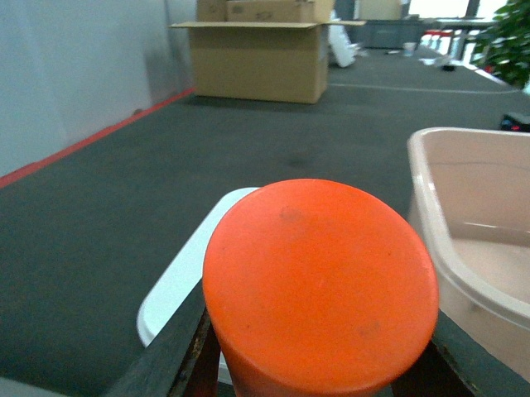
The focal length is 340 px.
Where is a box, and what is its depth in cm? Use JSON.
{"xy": [431, 217], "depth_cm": 25.8}
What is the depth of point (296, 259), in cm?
6.4
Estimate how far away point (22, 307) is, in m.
0.389
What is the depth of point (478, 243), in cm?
46.0
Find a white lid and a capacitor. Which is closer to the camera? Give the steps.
White lid: at (184, 276), depth ≈ 40.6 cm
Capacitor: at (321, 285), depth ≈ 6.2 cm
Comparison: 6.2 < 40.6
Closer to the camera: capacitor
